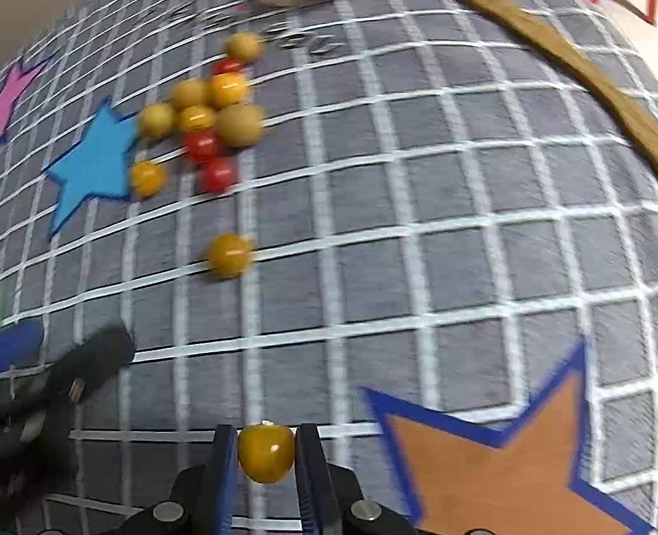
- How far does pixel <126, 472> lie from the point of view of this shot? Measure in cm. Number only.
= 16.7
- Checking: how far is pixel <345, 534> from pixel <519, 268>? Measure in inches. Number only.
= 5.6
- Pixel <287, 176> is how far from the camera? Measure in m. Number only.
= 0.206
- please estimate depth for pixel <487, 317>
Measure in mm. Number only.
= 162
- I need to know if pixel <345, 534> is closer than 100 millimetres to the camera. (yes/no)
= yes
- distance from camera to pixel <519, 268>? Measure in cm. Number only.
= 16.6
